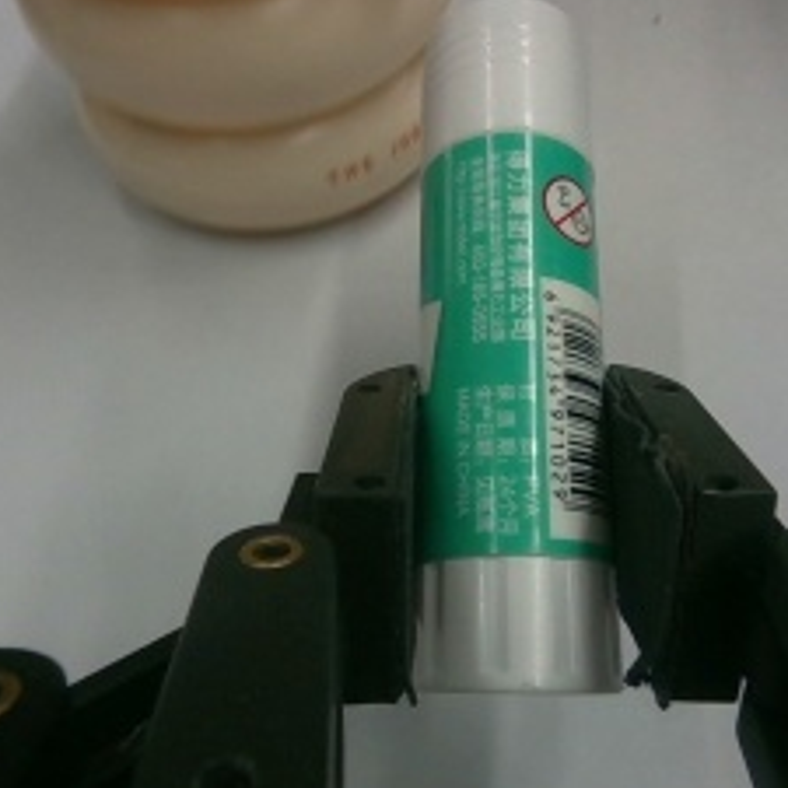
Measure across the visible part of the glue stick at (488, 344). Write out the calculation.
True size ~ 2.0 cm
Endpoints: (425, 344), (600, 344)
Apparent size = 600 - 425 = 175 px
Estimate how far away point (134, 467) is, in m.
0.170
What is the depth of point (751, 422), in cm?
16.9
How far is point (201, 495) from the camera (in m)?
0.165
